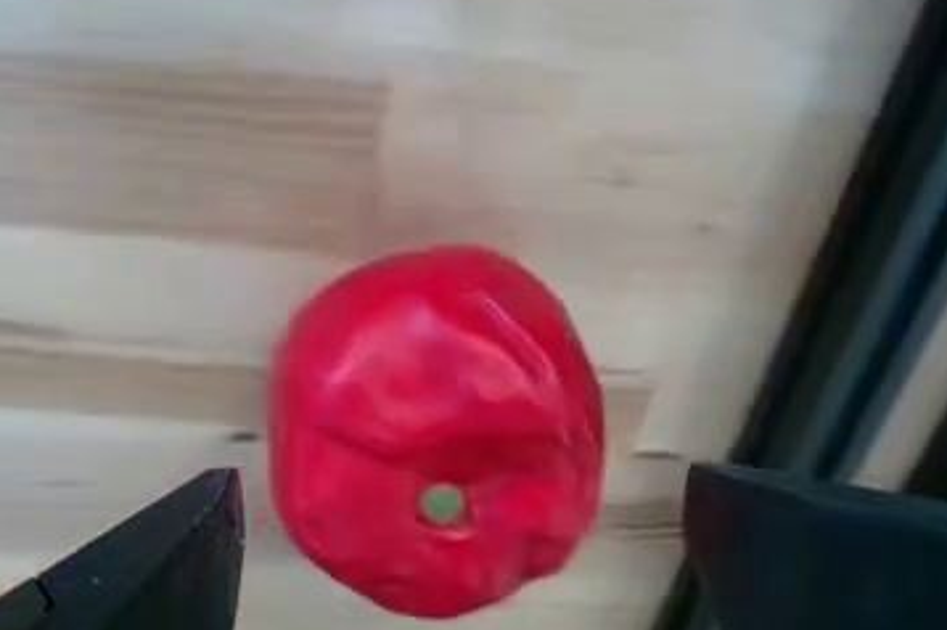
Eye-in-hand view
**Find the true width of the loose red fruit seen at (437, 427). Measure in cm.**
It measures about 5.7 cm.

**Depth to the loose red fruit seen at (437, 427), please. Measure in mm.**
136 mm.

